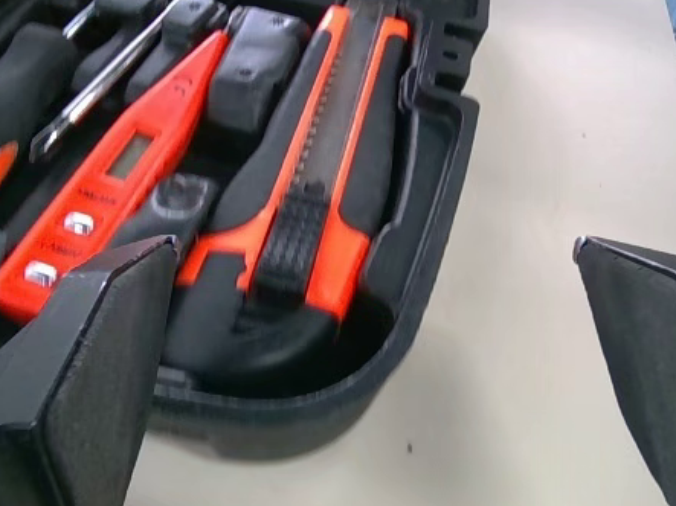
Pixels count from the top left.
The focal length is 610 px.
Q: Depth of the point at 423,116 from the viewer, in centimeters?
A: Around 16.0 cm
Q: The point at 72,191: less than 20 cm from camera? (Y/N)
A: Y
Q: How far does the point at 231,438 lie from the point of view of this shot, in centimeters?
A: Around 10.5 cm
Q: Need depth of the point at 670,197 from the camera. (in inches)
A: Around 7.4 in
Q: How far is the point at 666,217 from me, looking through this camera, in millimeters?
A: Around 183 mm
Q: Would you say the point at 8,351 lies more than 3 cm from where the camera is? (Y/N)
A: Y
